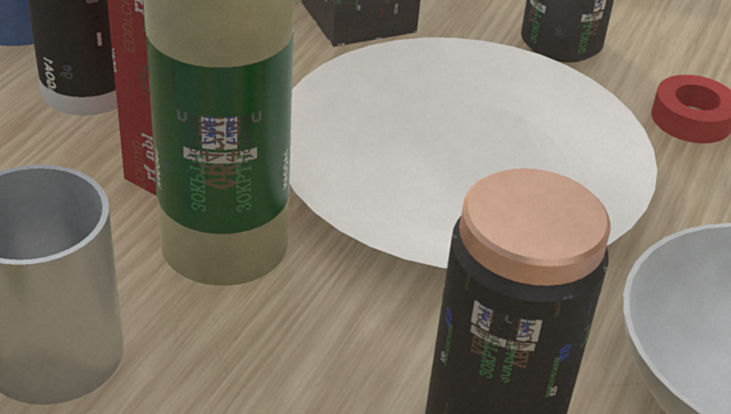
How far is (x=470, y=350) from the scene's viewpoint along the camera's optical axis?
0.515 metres

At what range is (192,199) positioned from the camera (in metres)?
0.622

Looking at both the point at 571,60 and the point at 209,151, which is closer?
the point at 209,151

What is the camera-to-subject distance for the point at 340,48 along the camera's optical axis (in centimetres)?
86.1

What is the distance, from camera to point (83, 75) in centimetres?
75.6

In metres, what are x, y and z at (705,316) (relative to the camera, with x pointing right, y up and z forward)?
(0.192, -0.062, 0.648)

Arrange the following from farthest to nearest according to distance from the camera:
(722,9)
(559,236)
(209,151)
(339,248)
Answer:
(722,9)
(339,248)
(209,151)
(559,236)

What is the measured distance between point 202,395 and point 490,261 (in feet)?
0.641

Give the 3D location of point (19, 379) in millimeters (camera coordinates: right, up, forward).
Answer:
(-174, -86, 575)

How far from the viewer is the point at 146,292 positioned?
653 mm

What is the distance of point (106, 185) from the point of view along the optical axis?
722 millimetres

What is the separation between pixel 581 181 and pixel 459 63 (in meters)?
0.140

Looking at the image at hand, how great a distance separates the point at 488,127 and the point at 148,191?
0.775 feet

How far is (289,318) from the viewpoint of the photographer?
644 millimetres

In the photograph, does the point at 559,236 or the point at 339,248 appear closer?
the point at 559,236

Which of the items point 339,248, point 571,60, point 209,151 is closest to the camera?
point 209,151

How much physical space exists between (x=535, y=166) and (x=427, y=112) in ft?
0.291

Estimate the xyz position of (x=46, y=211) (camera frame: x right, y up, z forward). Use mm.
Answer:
(-166, -2, 595)

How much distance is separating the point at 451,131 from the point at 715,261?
0.211 m

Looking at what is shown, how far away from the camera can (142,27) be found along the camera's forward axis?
63.8 cm

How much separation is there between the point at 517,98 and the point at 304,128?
0.160 metres

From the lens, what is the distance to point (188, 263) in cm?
65.5

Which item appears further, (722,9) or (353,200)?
(722,9)
